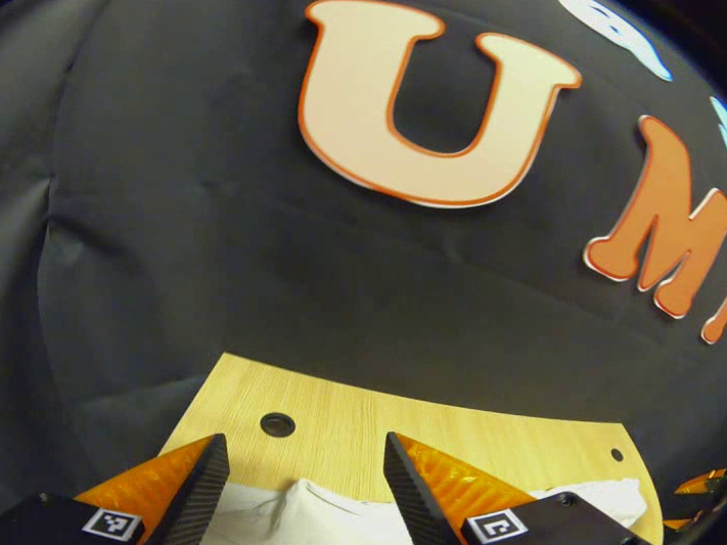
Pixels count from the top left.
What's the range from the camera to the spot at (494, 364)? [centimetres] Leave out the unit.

54.3

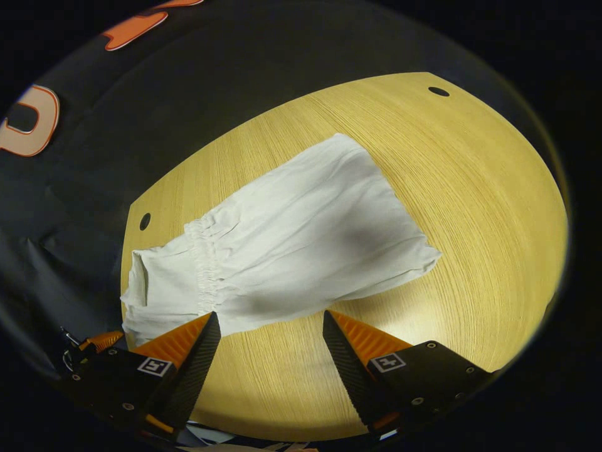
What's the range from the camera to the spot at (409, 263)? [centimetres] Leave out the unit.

17.4

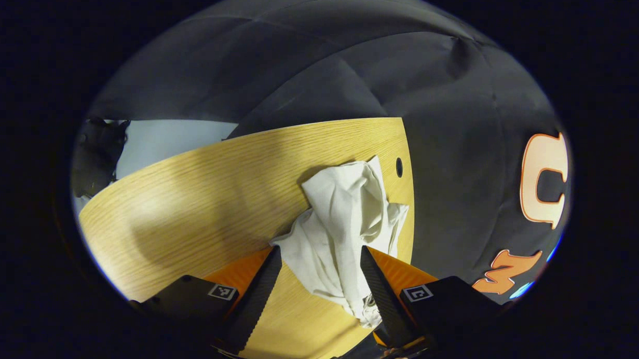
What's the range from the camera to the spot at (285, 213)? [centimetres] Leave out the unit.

15.3

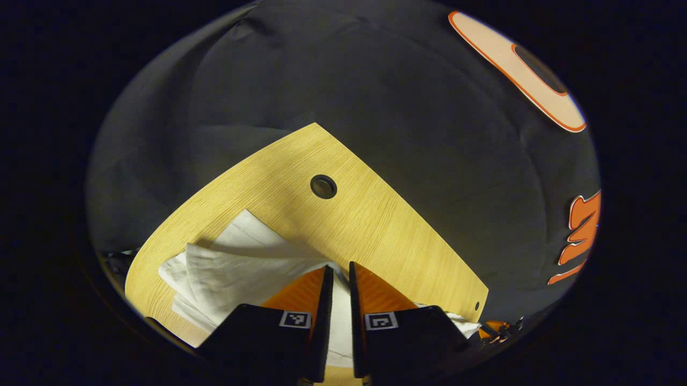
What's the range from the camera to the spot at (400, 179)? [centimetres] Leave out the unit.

40.5

